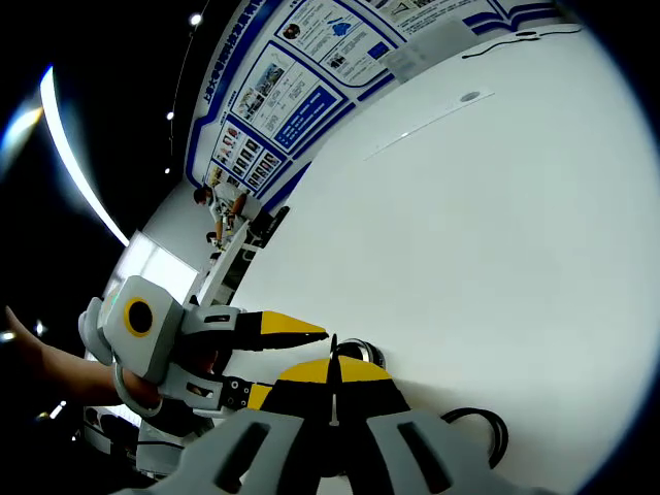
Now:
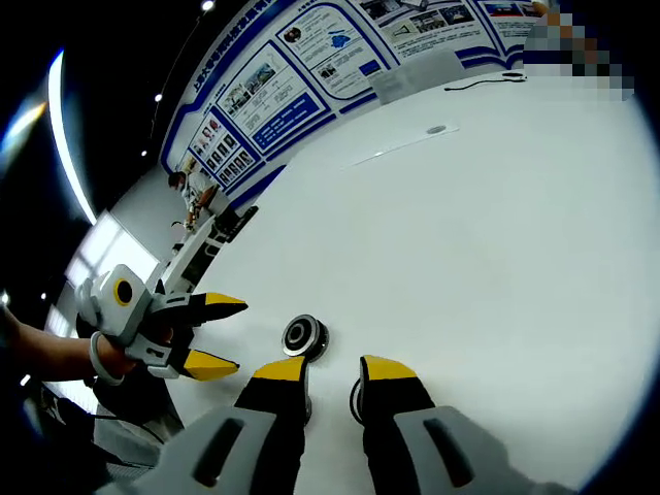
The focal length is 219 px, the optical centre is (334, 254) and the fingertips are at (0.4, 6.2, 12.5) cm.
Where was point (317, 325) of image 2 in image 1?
[367, 347]
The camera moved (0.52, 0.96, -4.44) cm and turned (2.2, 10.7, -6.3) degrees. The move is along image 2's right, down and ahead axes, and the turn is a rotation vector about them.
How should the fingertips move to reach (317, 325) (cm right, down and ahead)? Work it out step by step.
Same point in image 1: (367, 347)
Lens distortion: too large to triangulate
Depth ≈ 17.8 cm
Right of the camera ≈ -1.4 cm
Down from the camera ≈ 6.0 cm
From the fingertips = (right, down, depth) − fingertips = (-1.4, 6.0, 17.8) − (0.4, 6.2, 12.5) = (-1.8, -0.2, 5.3) cm
Between the fingers? no
